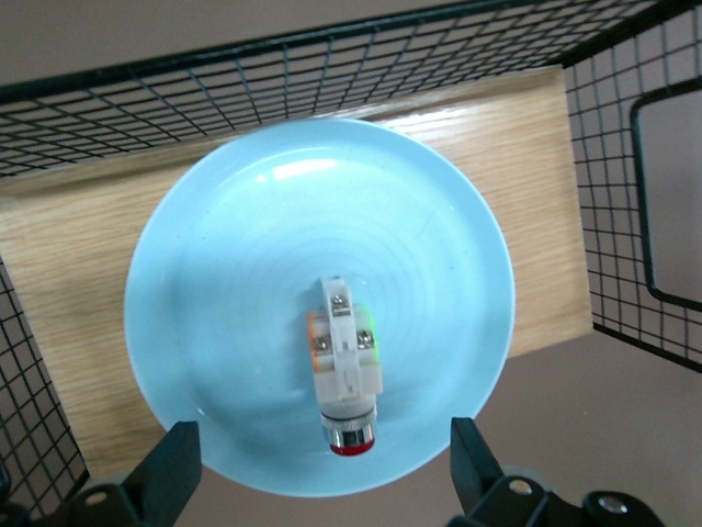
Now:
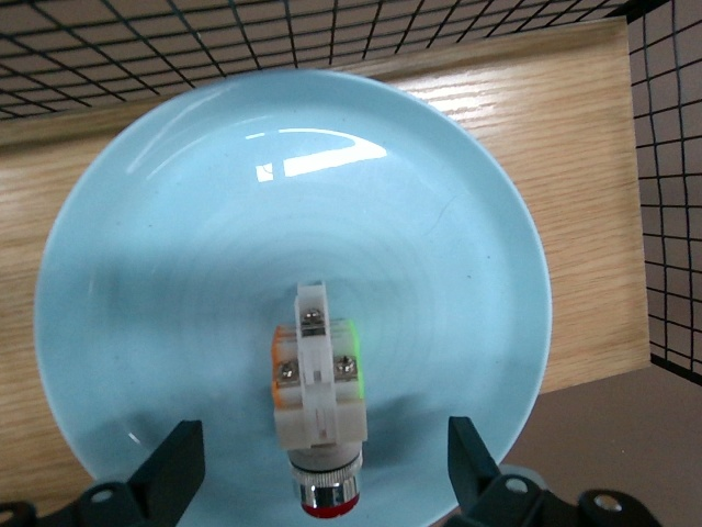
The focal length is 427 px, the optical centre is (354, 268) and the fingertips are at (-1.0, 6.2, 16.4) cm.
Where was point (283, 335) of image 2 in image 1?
[315, 317]
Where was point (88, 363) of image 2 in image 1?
[159, 350]
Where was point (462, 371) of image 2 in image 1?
[448, 341]
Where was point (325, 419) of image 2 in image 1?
[352, 378]
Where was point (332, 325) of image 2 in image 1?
[354, 308]
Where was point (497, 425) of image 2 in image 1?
[476, 382]
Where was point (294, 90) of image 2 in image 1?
[314, 131]
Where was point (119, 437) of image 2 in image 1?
[186, 406]
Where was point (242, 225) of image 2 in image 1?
[275, 235]
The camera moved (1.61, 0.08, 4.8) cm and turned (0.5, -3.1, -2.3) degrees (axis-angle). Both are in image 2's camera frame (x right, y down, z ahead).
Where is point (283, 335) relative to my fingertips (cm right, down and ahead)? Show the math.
Match in image 1: (315, 317)
Lens distortion: small
With the camera's turn undone = (315, 317) rotated by (-0.5, 3.1, 2.3) degrees = (336, 319)
Parallax in x = 336 - 283 = 53 px
Pixels from centre = 336 - 354 = -18 px
Depth = (focal length * move right - pixels from centre * move ahead) / parallax = (427 * 1.61 - (-18) * 4.8) / 53 = (687.47 - (-86.4)) / 53 = 773.87 / 53 = 14.6 cm
Right of the camera = (x - centre x) * depth / focal length = (283 - 354) * 14.6 / 427 = -2.4 cm
Down from the camera = (y - centre y) * depth / focal length = (335 - 268) * 14.6 / 427 = 2.3 cm
Offset = (right, down, depth) - fingertips = (-2.4, 2.3, 14.6) - (-1.0, 6.2, 16.4) = (-1.4, -3.9, -1.8) cm
Is that point where the fingertips would close? no
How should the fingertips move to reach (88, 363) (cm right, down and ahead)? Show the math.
Match in image 1: (159, 350)
Lens distortion: small
With the camera's turn undone = (159, 350) rotated by (-0.5, 3.1, 2.3) degrees = (183, 345)
Parallax in x = 183 - 88 = 95 px
Pixels from centre = 183 - 354 = -171 px
Depth = (focal length * move right - pixels from centre * move ahead) / parallax = (427 * 1.61 - (-171) * 4.8) / 95 = (687.47 - (-820.8)) / 95 = 1508.27 / 95 = 15.9 cm
Right of the camera = (x - centre x) * depth / focal length = (88 - 354) * 15.9 / 427 = -9.9 cm
Down from the camera = (y - centre y) * depth / focal length = (363 - 268) * 15.9 / 427 = 3.5 cm
Offset = (right, down, depth) - fingertips = (-9.9, 3.5, 15.9) - (-1.0, 6.2, 16.4) = (-8.9, -2.7, -0.5) cm
Is that point where the fingertips would close? no
